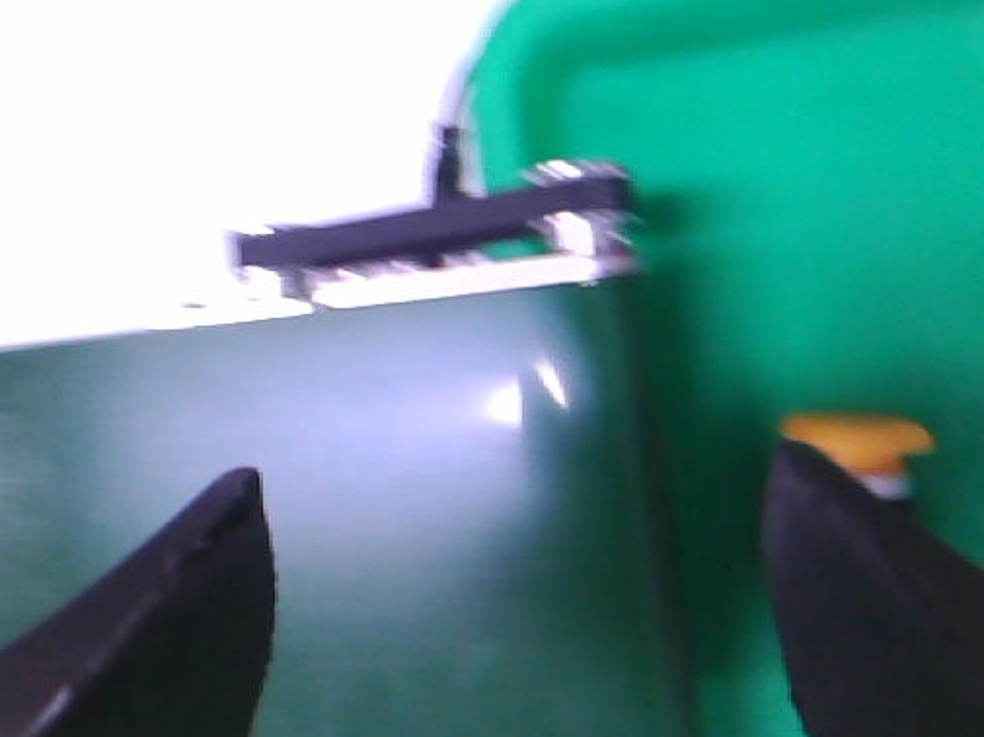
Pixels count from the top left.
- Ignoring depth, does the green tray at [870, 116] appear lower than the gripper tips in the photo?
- No.
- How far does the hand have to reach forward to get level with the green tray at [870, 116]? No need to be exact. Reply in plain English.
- 0.18 m more.
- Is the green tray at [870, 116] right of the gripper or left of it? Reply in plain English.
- Going by the photo, right.
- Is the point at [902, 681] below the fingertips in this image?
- Yes.
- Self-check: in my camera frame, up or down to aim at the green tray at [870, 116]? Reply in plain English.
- Up in the wrist-cam view.
